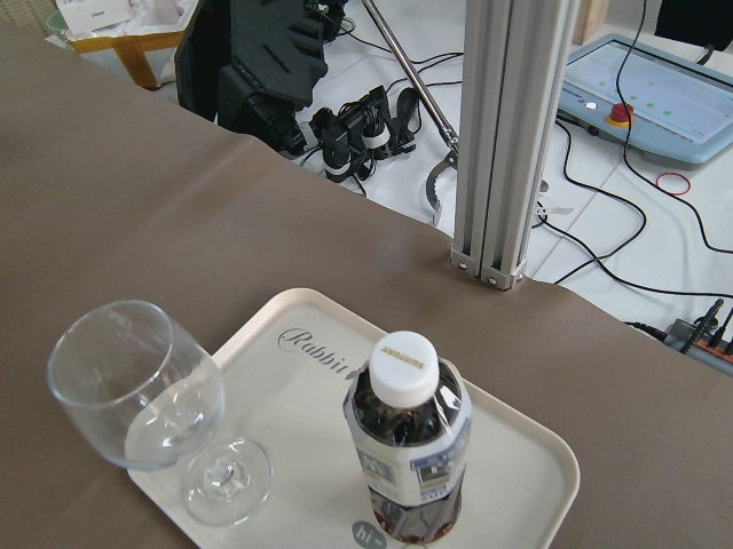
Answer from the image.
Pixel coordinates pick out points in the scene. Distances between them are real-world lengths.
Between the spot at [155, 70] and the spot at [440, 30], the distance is 55.0 cm.
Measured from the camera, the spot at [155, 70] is 96.8 cm away.
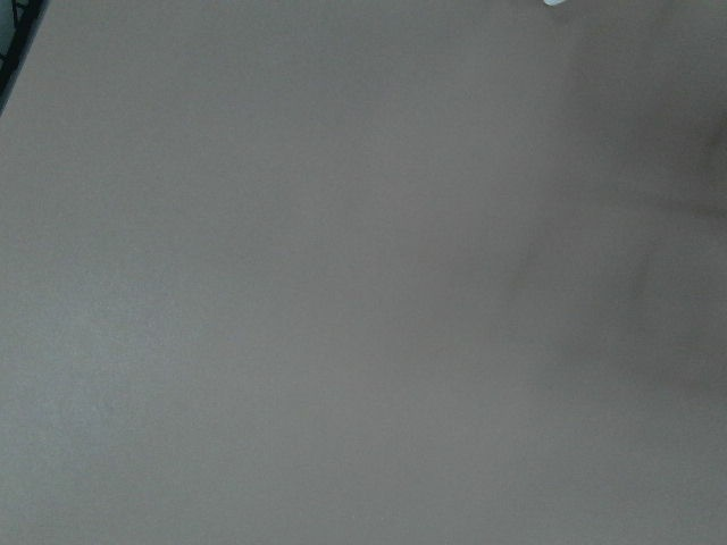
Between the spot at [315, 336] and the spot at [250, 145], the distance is 10.2 cm.
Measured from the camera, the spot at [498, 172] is 25.6 cm away.
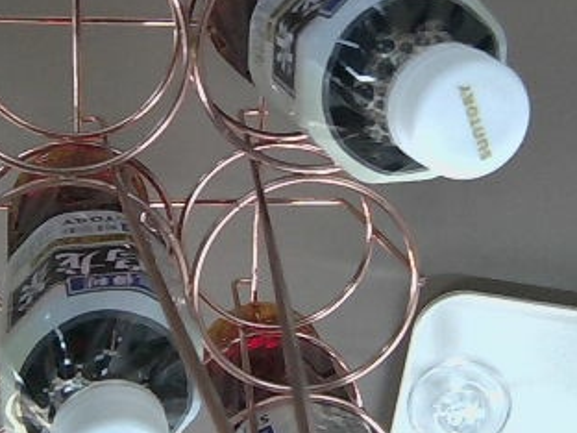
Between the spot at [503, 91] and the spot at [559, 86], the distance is 38.5 cm.
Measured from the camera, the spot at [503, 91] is 22.4 cm away.
